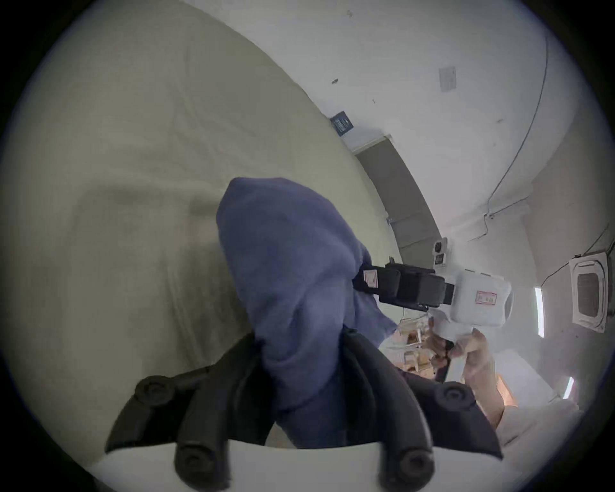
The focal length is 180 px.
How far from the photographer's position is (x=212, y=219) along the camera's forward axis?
109 millimetres

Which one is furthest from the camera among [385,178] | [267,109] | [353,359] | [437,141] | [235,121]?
[437,141]

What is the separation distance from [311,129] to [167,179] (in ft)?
1.47

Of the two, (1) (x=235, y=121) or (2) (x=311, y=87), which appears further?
(2) (x=311, y=87)

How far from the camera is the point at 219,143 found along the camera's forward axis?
13.2cm

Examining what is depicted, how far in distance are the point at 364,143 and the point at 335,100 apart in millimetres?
480

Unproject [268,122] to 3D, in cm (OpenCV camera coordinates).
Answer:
(-5.8, -18.3, 22.3)

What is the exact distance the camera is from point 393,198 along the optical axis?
103.9cm

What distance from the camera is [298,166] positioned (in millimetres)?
258

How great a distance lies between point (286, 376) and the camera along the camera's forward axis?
6.8 cm

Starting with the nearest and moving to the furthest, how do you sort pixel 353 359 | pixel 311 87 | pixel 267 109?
pixel 353 359 → pixel 267 109 → pixel 311 87

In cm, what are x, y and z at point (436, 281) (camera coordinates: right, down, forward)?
(12.1, 3.2, 14.2)

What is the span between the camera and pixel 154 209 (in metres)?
0.08

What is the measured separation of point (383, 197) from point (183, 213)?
1165mm

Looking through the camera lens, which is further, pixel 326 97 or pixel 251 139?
pixel 326 97

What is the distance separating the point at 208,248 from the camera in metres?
0.10

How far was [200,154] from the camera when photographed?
11.2 cm

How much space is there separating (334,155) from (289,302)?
576mm

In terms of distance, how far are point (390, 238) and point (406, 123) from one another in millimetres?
997

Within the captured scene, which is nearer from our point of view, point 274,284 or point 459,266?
point 274,284

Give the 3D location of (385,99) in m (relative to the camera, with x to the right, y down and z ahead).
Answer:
(0.517, -0.977, 0.870)

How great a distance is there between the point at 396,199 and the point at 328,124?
1.973ft

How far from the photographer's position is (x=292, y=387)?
66 mm
